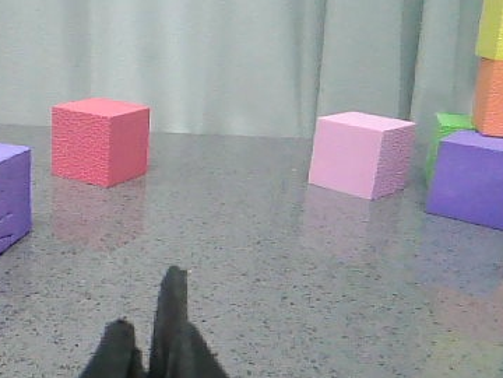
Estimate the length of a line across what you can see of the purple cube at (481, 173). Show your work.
Real span ≈ 6.5 cm
Endpoints: (470, 221), (490, 138)
Span in the image = √((490 − 470)² + (221 − 138)²) = 85 px
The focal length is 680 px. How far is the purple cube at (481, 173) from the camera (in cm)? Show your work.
Distance = focal length × real span / span in the image = 680 × 6.5 / 85 = 52.0 cm
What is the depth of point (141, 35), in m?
0.764
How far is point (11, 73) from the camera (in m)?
0.771
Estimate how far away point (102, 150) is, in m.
0.566
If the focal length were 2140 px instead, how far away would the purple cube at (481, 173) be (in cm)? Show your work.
Distance = focal length × real span / span in the image = 2140 × 6.5 / 85 = 163.6 cm
